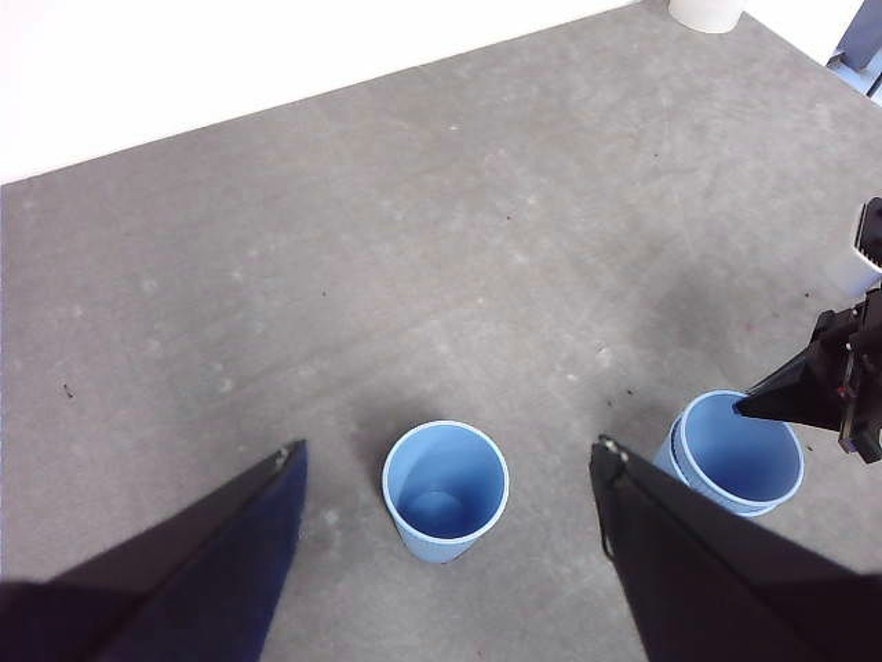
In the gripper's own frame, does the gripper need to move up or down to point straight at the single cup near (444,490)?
down
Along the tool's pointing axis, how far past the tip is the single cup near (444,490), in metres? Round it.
around 0.31 m
